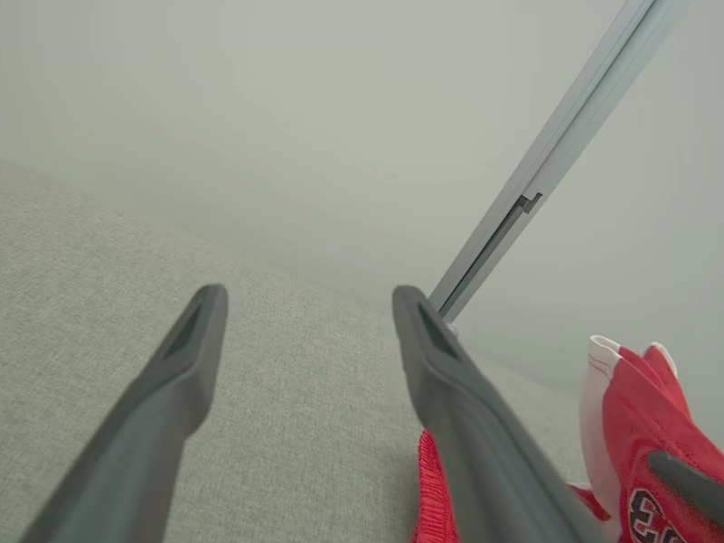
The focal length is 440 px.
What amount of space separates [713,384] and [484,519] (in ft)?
3.26

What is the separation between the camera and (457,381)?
78 mm

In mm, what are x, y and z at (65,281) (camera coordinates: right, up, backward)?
(-210, -7, -296)

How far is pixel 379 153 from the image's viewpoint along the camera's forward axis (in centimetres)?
67.3

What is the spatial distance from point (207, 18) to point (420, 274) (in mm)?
505

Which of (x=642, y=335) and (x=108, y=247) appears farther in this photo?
(x=642, y=335)

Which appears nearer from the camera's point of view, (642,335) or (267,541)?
(267,541)

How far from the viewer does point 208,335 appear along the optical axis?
87mm

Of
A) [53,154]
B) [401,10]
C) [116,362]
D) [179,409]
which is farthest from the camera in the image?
[53,154]

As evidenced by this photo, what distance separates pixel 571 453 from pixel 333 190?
0.47 m

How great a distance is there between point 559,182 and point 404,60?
296 mm

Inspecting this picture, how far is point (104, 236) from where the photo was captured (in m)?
0.36

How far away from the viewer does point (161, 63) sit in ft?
2.05

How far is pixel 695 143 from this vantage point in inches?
25.67

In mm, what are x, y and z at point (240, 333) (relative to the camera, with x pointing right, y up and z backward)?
(-93, -47, -332)

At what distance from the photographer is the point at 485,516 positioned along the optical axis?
6.3 cm

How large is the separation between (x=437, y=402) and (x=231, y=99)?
664 mm

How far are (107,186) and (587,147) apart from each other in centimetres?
76.0

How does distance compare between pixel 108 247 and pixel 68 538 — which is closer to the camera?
pixel 68 538

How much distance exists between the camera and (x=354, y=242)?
74.0cm

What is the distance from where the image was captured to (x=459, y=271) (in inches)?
29.96

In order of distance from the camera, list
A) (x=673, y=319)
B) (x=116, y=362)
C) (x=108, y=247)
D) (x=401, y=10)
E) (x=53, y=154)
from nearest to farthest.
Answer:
(x=116, y=362)
(x=108, y=247)
(x=401, y=10)
(x=53, y=154)
(x=673, y=319)

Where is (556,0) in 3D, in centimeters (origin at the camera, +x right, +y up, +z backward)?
(24.8, 34.8, -57.5)
